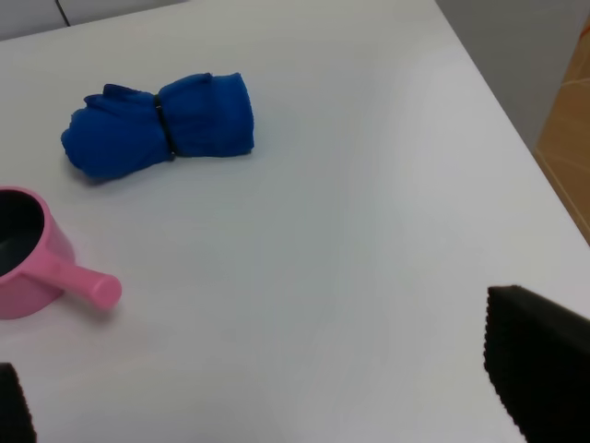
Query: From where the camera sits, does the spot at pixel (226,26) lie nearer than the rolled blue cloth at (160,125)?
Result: no
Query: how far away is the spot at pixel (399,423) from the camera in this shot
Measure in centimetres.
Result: 30.4 centimetres
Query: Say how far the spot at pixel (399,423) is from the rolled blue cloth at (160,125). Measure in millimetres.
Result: 272 millimetres
